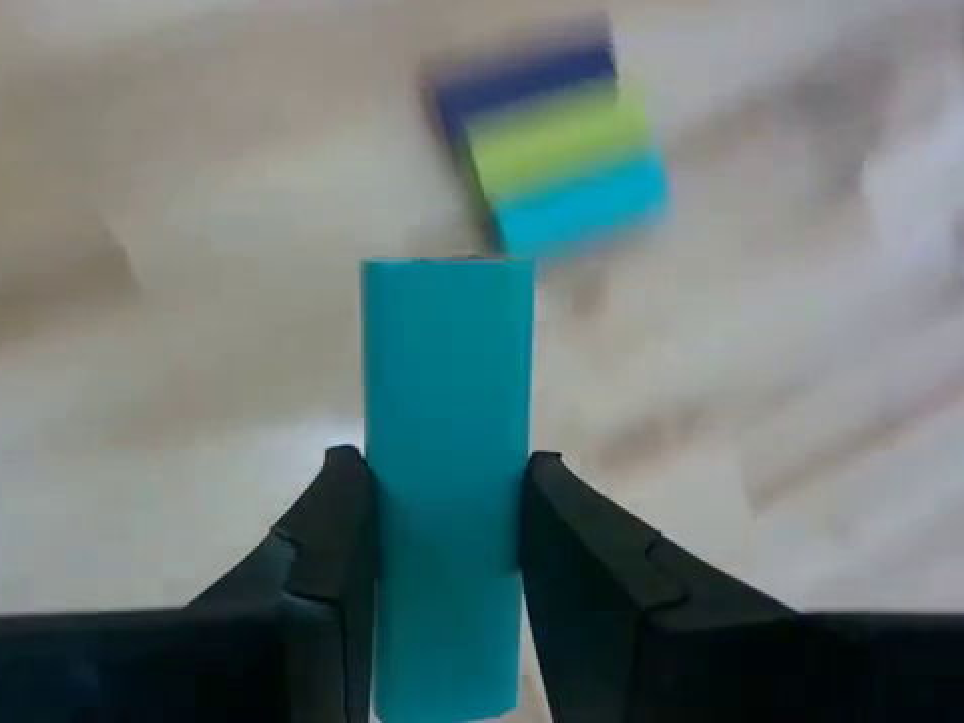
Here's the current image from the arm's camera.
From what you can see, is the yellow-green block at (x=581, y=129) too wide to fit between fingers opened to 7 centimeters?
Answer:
no
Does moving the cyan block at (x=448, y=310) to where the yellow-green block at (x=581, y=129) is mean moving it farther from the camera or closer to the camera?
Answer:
farther
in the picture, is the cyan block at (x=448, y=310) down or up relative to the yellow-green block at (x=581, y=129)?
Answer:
down
